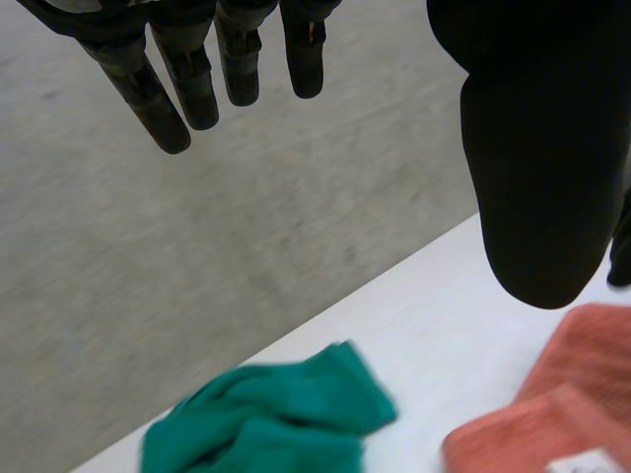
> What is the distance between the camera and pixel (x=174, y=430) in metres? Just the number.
0.371
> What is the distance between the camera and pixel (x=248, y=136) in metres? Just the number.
0.617
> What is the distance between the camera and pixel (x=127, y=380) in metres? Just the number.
0.582
